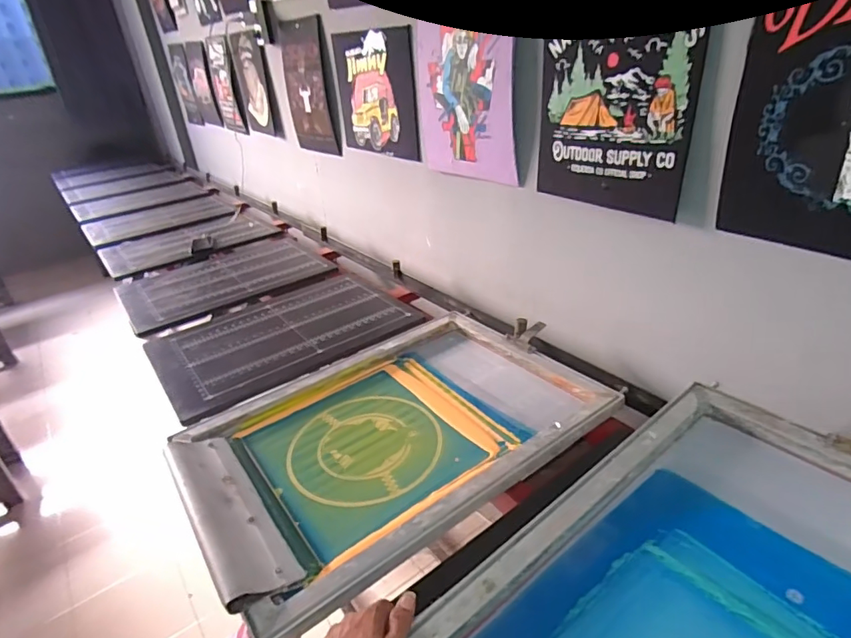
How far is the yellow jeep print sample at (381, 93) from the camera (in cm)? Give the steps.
Opposite edges: (376, 28), (387, 156)
Real size ~ 35.9 cm
Size in pixels = sqrt((387 - 376)**2 + (156 - 28)**2) = 128 px
Focal length ~ 510 px
Depth = focal length * real size / size in pixels = 510 * 35.9 / 128 = 143.0 cm
